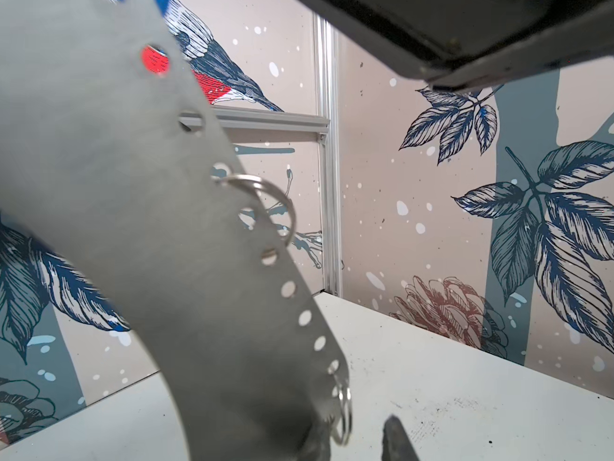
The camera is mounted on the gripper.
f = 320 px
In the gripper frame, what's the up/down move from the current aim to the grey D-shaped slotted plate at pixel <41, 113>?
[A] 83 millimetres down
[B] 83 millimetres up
[B] 83 millimetres up
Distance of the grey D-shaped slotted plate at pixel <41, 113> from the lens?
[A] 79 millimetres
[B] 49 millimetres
[B] 49 millimetres
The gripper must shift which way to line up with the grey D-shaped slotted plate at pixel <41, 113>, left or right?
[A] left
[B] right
[A] left
